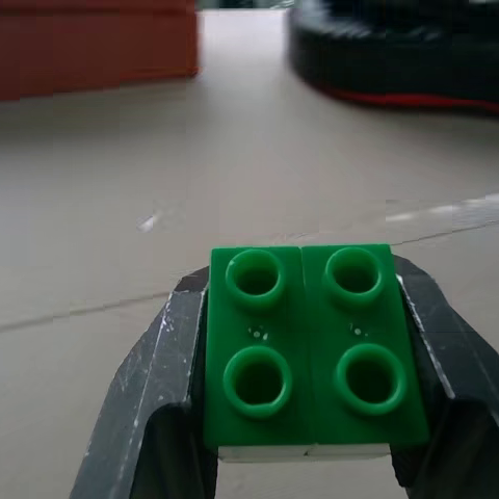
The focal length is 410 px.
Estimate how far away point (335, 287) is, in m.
0.069
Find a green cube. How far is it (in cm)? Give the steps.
Position in the image: (314, 343)
Endpoints: (207, 345), (411, 345)
Apparent size = 411 - 207 = 204 px
True size: about 3.3 cm
Distance = focal length * true size / apparent size = 410 * 3.3 / 204 = 6.6 cm
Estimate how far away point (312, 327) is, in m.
0.067
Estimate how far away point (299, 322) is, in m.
0.068
